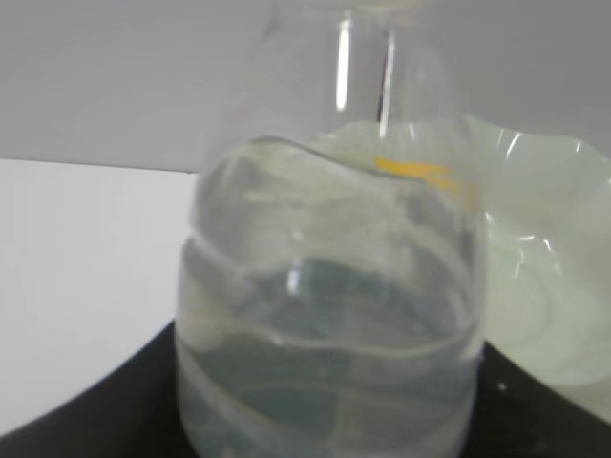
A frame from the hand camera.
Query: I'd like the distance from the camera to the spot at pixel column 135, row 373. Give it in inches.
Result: I'd estimate 3.3 in.
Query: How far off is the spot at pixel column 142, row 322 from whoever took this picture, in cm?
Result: 21.6 cm, roughly.
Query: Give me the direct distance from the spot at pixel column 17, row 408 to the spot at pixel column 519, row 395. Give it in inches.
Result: 7.0 in
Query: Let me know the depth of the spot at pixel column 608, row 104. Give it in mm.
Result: Looks like 305 mm.
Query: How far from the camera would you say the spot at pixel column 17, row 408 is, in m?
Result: Approximately 0.176 m.
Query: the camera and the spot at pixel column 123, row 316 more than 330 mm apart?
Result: no
